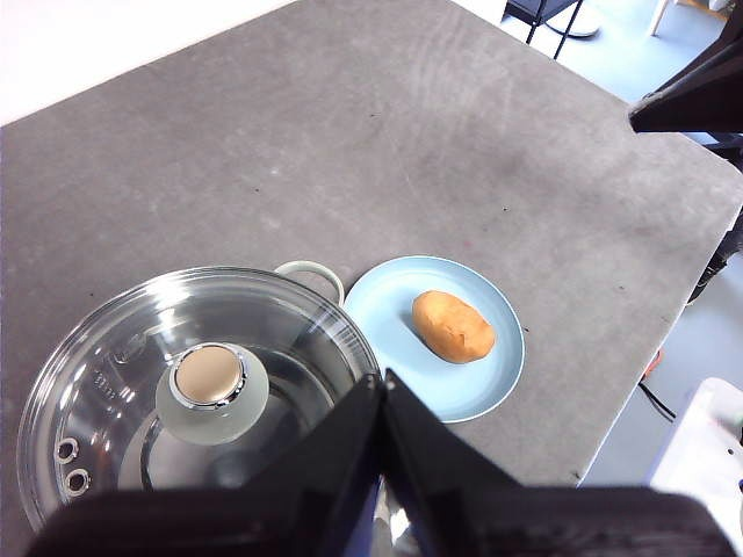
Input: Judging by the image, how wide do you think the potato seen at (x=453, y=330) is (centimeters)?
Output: 6.2
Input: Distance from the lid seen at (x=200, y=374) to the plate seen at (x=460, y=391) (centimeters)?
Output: 30.0
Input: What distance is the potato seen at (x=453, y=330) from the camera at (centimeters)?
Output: 53.2
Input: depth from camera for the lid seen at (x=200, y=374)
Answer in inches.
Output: 13.1
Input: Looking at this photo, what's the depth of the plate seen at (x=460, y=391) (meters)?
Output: 0.551
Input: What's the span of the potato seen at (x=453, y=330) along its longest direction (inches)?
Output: 3.5
